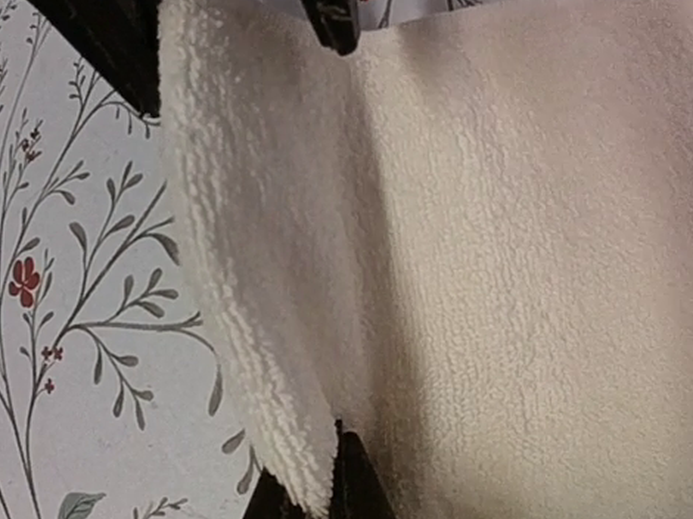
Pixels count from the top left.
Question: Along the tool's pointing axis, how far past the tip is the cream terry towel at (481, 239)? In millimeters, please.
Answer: 28 millimeters

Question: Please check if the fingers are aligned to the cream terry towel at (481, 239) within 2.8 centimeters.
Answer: nope

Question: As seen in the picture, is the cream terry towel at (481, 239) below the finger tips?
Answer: nope

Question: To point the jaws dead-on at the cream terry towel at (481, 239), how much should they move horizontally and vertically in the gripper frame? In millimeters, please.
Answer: 35 millimeters right, 34 millimeters up

